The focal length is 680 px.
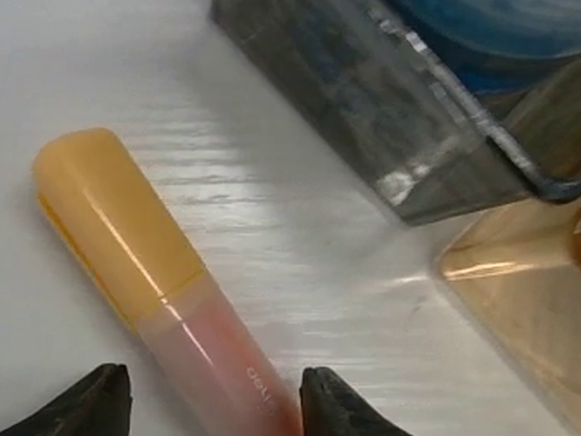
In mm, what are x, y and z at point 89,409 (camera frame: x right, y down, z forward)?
(-34, 33, 110)

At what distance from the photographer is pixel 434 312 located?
0.548ft

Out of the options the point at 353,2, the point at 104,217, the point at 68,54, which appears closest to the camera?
the point at 353,2

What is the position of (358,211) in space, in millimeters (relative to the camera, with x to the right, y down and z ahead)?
(16, -1, 167)

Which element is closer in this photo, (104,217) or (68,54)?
(104,217)

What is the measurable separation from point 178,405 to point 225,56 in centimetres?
8.3

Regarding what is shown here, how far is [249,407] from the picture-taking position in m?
0.140

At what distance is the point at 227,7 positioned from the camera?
0.156 meters

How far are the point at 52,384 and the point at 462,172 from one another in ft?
0.323

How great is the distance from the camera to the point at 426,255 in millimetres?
169

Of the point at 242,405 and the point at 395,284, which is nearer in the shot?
the point at 242,405

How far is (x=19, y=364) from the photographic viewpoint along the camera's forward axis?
0.480 ft

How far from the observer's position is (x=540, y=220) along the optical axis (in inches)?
4.63

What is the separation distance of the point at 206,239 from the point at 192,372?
0.034 metres

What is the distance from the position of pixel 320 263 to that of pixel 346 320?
1.5 centimetres

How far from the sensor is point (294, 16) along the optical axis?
0.430ft

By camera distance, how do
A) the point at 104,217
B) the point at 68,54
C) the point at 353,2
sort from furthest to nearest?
the point at 68,54
the point at 104,217
the point at 353,2

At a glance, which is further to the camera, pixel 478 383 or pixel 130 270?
pixel 478 383

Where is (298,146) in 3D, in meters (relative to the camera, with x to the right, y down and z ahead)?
(0.002, -0.017, 0.167)

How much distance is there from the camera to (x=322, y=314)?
0.530 ft

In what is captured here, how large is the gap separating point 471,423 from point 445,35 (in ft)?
0.317

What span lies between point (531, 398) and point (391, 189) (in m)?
0.064

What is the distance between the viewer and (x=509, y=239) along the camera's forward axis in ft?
0.438
